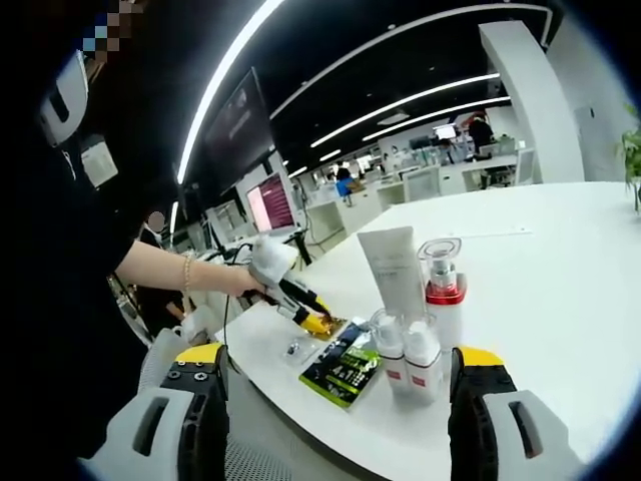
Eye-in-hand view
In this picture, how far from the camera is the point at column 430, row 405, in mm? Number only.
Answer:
172
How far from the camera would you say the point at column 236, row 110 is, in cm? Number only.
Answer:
63.5
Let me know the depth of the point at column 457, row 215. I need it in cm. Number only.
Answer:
69.9
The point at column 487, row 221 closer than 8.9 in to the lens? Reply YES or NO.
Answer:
NO.
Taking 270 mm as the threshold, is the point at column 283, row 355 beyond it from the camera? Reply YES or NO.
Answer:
YES.
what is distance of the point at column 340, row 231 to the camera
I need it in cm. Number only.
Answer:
402.2
